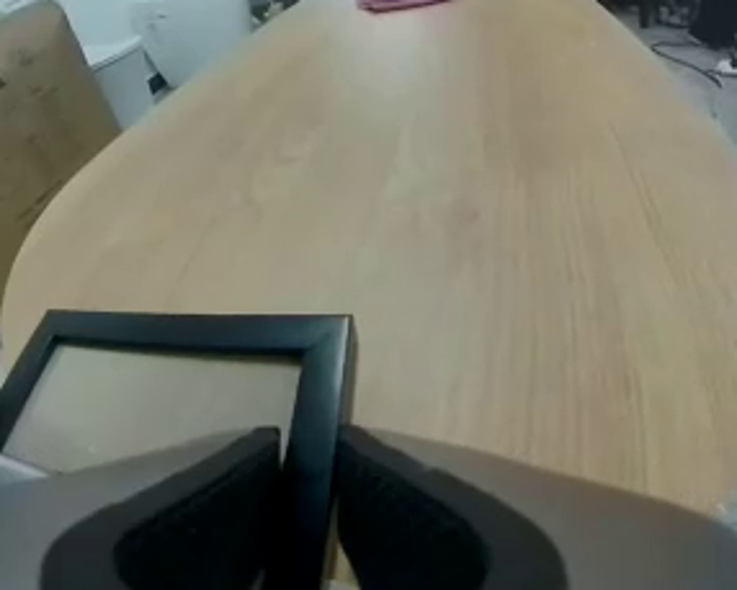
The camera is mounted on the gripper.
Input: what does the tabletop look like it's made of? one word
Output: wood
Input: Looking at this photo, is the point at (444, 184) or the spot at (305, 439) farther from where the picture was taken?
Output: point at (444, 184)
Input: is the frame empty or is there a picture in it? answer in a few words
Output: no picture in it
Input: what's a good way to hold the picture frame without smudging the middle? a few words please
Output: grip it by the border
